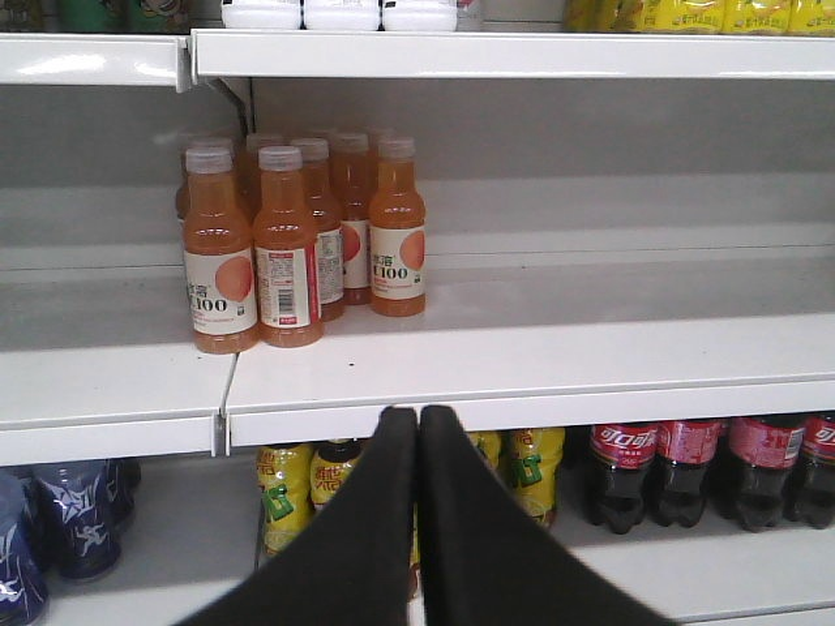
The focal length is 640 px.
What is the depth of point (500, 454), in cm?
80.9
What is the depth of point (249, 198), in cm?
64.1
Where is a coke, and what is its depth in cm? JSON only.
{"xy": [621, 446], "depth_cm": 78.5}
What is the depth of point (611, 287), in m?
0.84
